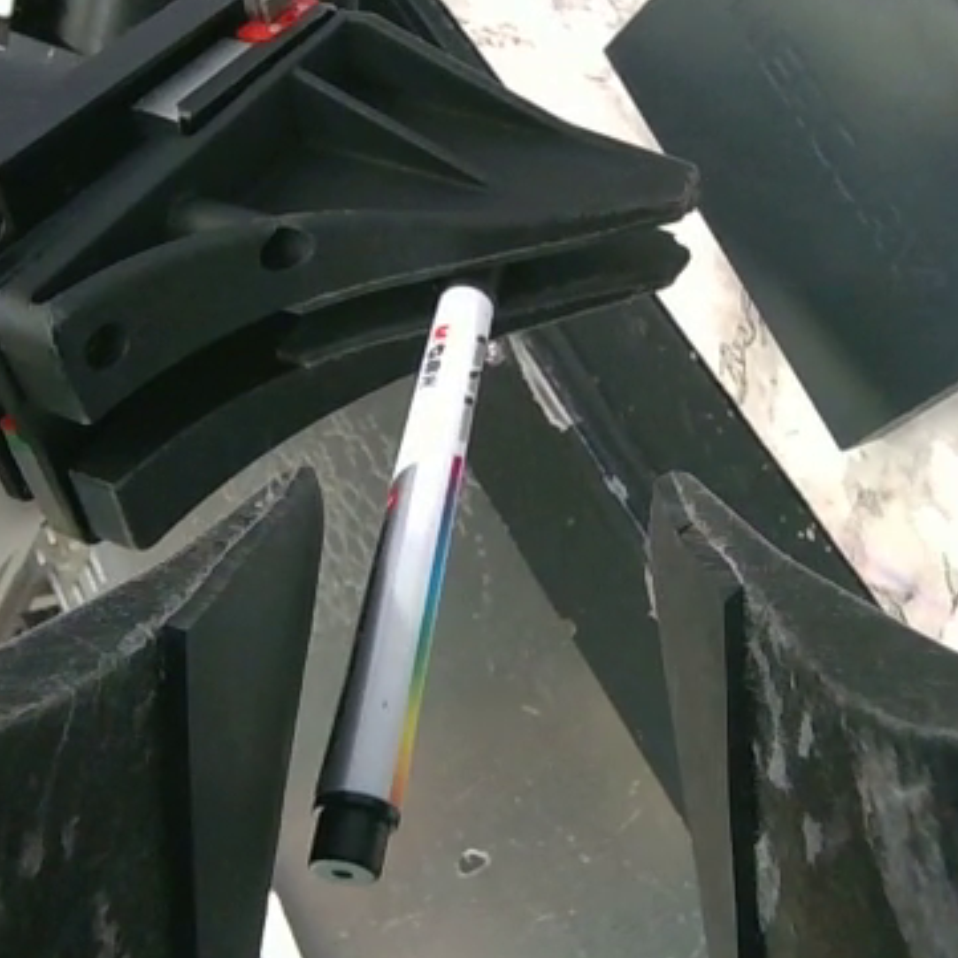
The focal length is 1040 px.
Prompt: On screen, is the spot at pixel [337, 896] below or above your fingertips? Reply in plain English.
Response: In the photo, the spot at pixel [337, 896] is below the fingertips.

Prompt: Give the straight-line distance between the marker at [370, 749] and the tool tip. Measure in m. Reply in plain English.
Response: Roughly 0.040 metres.

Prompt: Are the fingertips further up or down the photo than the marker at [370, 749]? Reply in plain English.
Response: In the photo, the fingertips appear further up.

